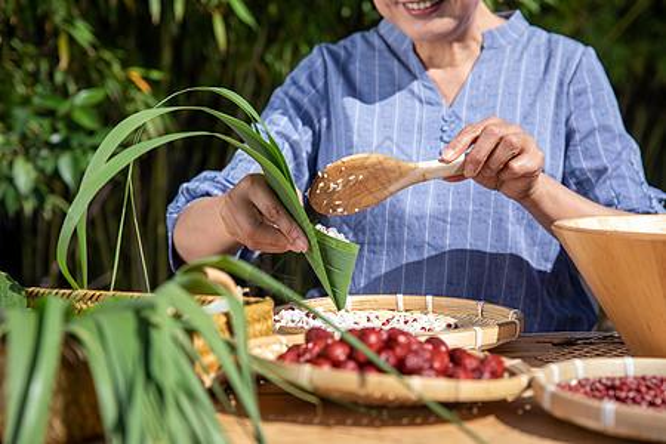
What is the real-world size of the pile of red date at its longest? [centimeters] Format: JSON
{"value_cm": 22.2}
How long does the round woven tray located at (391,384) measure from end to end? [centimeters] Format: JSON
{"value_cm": 25.9}
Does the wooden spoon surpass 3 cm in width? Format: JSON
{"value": true}
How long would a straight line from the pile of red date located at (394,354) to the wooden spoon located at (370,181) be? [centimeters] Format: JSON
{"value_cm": 40.7}
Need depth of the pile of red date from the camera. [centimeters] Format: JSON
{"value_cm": 114.2}
